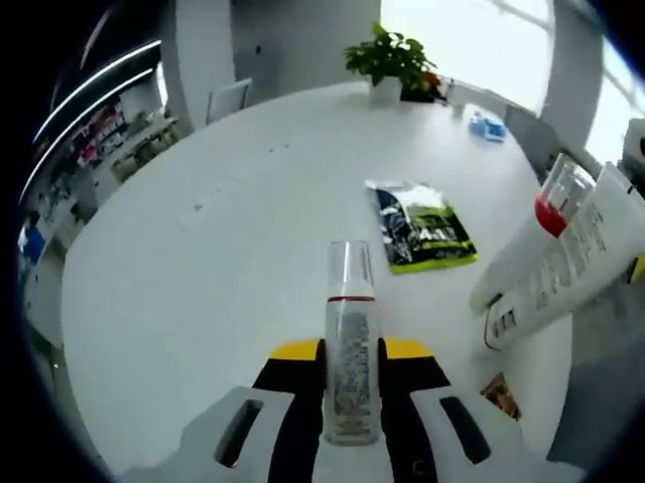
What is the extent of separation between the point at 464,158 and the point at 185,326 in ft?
1.922

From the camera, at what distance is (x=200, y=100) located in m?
1.467

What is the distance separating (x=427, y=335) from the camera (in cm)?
17.4

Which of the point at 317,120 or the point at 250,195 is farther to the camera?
the point at 317,120

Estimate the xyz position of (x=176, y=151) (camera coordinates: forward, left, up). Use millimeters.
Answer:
(499, 562, 326)

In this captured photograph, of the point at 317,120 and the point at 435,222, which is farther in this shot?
the point at 317,120

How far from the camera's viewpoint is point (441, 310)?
19.0 centimetres

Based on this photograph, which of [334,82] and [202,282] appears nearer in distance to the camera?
[202,282]

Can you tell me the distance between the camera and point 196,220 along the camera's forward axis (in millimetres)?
271

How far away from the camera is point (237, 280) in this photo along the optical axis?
20.9 cm

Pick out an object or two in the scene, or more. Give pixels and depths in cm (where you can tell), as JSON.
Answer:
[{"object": "clear-capped bottle", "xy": [349, 362]}, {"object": "counter", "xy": [202, 262], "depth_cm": 22.3}]

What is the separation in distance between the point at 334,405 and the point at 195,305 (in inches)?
7.46

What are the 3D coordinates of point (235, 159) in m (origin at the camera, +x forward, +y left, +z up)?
(0.393, 0.236, 0.193)

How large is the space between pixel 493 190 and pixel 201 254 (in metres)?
0.500

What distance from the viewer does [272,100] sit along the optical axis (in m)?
0.826

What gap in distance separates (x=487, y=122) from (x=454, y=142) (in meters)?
0.255

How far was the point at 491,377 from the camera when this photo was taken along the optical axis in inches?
5.46

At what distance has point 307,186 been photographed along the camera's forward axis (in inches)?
12.37
